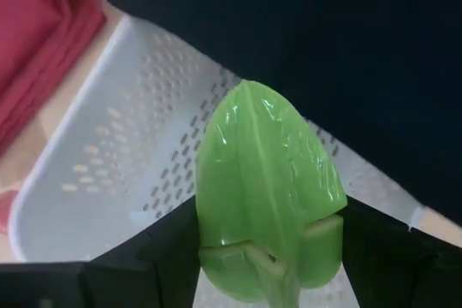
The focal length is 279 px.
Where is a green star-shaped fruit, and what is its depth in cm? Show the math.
Position in the image: (265, 192)
Edges: (196, 194), (345, 194)
Size in the image = 345 - 196 = 149 px
Real size: about 4.8 cm
Depth = focal length * real size / size in the image = 279 * 4.8 / 149 = 9.0 cm
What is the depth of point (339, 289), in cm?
18.4
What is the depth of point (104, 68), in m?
0.126
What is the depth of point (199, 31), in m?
0.133
